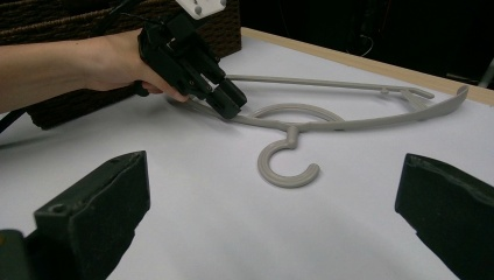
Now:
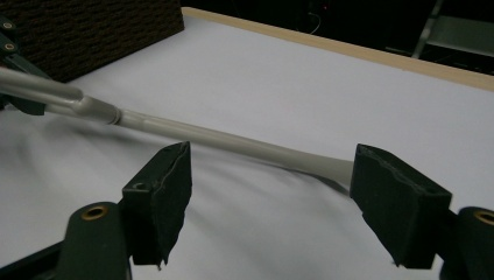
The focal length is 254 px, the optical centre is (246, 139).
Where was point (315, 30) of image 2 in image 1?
[366, 53]
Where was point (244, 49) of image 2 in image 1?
[301, 72]
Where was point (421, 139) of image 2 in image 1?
out of view
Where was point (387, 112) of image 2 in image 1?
[471, 155]
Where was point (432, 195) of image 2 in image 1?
on the gripper
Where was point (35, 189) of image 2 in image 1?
hidden
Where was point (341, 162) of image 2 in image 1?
hidden
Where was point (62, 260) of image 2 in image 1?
on the gripper
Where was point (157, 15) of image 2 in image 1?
[218, 35]
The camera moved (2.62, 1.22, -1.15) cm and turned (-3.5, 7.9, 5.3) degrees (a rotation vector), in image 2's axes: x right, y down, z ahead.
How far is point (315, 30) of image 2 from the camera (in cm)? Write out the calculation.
Same point in image 1: (366, 53)
Lens distortion: small
Corrected for the turn = (366, 53) rotated by (3.5, -7.9, -5.3) degrees = (319, 31)
Parallax in x = 319 - 315 = 4 px, too small to triangulate
Depth by eye ≈ 163.0 cm
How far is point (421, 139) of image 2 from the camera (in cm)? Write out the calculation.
Same point in image 1: out of view, so can't triangulate
Depth by eye ≈ 26.6 cm
